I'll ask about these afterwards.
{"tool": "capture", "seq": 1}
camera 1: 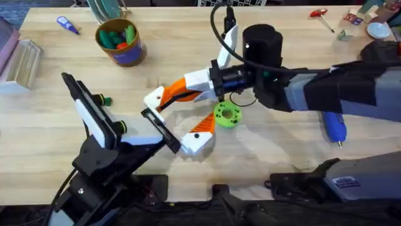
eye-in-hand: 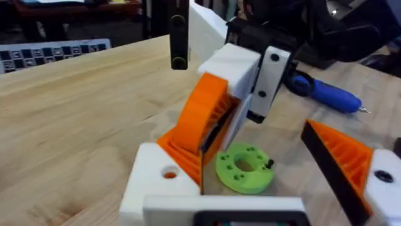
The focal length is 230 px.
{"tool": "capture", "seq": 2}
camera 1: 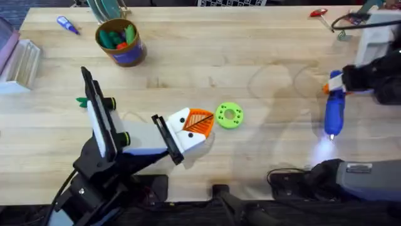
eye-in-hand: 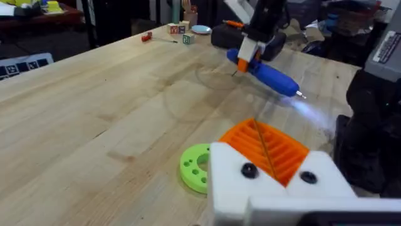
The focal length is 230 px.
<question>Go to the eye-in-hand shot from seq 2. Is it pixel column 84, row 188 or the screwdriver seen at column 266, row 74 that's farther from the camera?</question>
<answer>screwdriver seen at column 266, row 74</answer>
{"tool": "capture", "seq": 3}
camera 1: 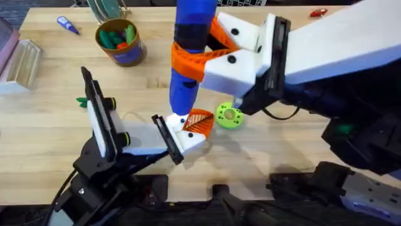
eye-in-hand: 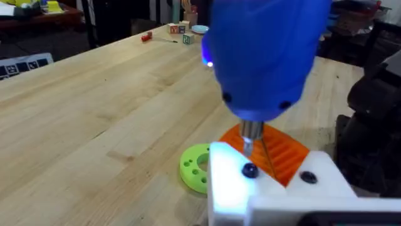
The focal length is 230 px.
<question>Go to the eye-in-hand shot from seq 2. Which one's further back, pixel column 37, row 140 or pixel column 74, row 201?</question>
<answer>pixel column 37, row 140</answer>
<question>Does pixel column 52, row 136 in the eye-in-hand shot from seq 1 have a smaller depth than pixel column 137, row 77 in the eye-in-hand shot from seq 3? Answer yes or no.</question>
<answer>yes</answer>
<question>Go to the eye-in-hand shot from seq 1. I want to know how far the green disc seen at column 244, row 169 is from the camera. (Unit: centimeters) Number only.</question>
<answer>36.5</answer>
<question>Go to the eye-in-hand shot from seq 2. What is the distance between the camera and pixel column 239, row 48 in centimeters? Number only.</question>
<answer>77.7</answer>
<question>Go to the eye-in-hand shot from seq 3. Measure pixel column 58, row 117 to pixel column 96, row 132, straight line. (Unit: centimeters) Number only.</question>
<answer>9.2</answer>
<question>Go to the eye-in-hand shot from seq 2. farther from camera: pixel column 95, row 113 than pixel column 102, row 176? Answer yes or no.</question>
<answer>yes</answer>
